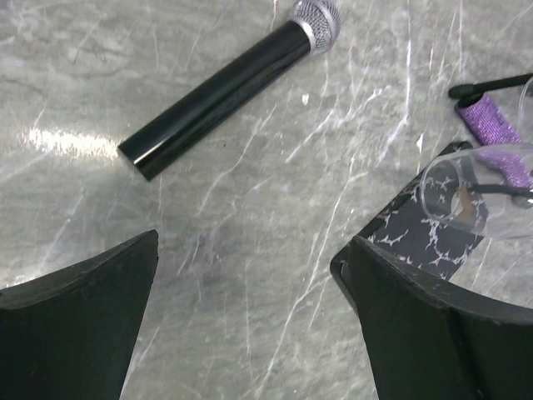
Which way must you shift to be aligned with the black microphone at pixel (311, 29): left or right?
right
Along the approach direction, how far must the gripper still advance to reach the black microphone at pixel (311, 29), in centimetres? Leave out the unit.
21.5
